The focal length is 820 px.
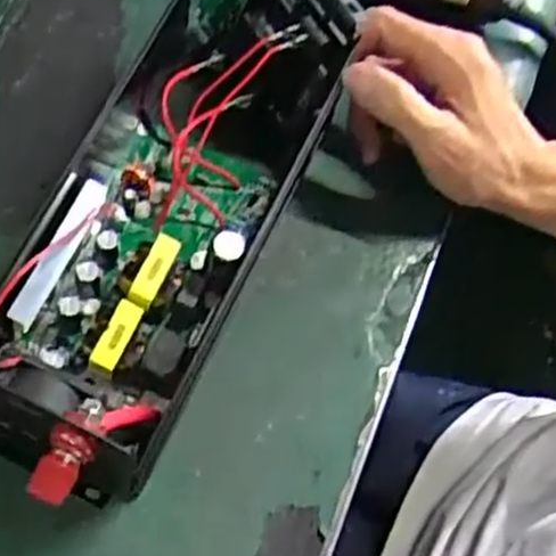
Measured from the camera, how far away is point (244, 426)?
16.30 inches

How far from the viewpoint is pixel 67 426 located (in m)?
0.303

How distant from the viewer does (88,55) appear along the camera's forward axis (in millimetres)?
490

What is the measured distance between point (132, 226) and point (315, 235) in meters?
0.100

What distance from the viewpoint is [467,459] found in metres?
0.521

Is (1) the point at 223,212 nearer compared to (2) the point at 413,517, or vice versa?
(1) the point at 223,212

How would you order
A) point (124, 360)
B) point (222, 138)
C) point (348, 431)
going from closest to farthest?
point (124, 360), point (348, 431), point (222, 138)

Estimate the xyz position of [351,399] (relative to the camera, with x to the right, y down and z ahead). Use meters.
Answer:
(0.038, 0.063, 0.429)

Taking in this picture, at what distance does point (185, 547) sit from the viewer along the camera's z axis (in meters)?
0.384

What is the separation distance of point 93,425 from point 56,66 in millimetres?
248

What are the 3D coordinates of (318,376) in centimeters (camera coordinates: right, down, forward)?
(2.1, 5.2, 43.2)

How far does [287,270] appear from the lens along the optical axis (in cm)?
45.2

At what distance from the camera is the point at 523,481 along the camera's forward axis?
1.620 feet

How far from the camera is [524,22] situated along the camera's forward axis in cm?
50.7

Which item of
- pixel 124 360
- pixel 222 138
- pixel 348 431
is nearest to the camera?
pixel 124 360

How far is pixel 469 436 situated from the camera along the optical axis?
53.9cm

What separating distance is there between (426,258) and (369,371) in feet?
0.236

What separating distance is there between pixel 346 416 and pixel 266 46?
188mm

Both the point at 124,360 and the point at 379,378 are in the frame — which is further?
the point at 379,378

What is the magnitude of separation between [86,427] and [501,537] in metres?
0.277

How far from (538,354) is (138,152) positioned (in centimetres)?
93.1

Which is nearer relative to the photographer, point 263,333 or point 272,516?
point 272,516

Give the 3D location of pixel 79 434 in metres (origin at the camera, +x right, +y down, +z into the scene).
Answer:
(-0.076, 0.060, 0.303)
